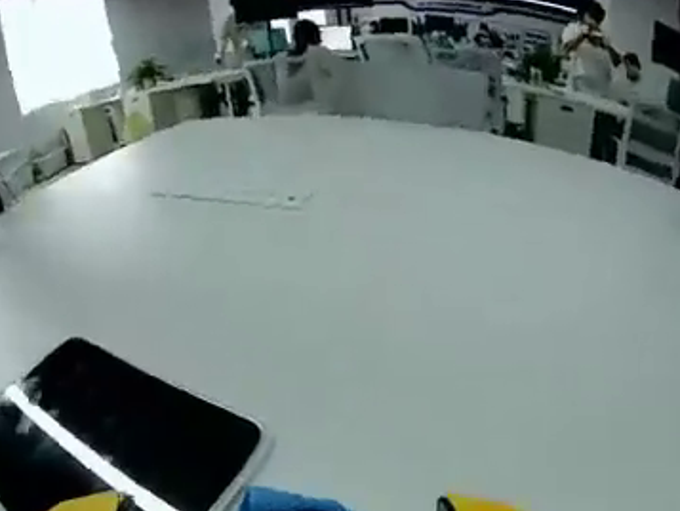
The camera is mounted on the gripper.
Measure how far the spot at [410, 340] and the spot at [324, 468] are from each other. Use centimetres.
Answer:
13.7 cm
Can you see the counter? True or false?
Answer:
true
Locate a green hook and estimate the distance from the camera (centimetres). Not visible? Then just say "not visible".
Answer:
not visible
